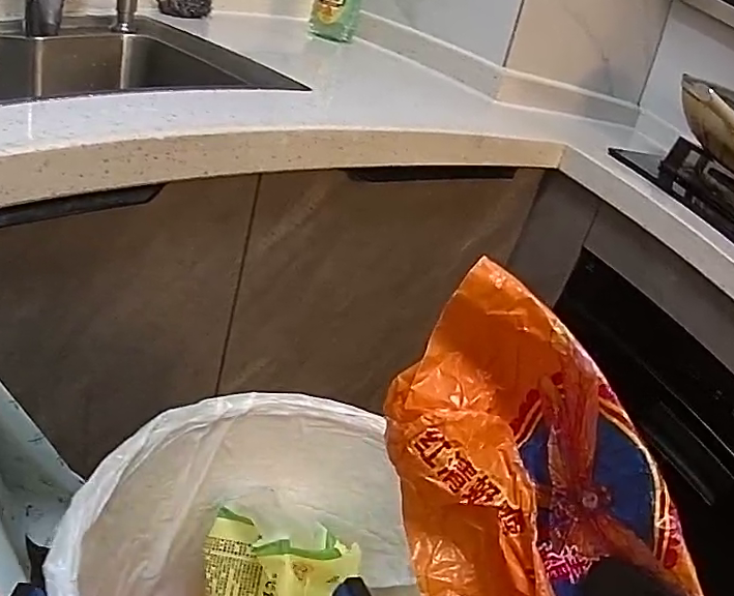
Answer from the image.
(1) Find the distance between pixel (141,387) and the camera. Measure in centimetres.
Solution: That's 60.3cm.
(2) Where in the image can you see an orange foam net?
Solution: I don't see an orange foam net.
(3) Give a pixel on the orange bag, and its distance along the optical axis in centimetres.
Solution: (495,478), 18.7cm
